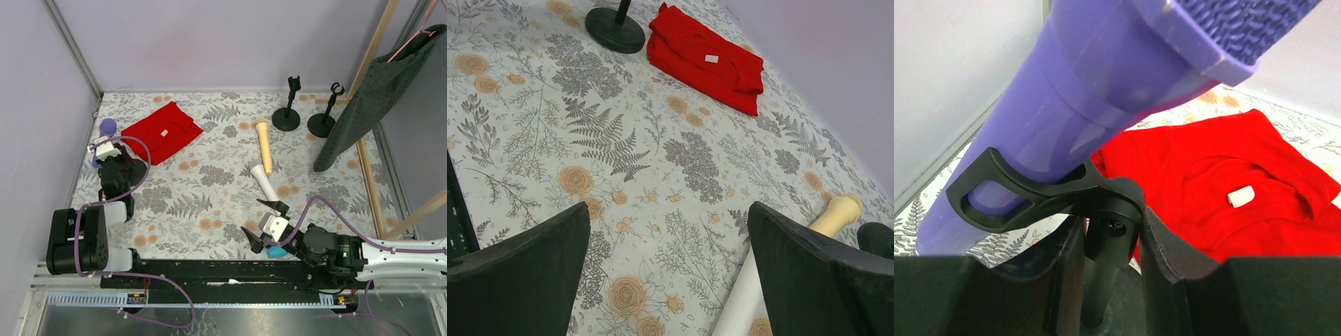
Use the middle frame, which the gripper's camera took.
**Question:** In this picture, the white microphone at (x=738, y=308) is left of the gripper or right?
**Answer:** Right.

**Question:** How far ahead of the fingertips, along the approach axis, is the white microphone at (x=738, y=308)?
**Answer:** 0.013 m.

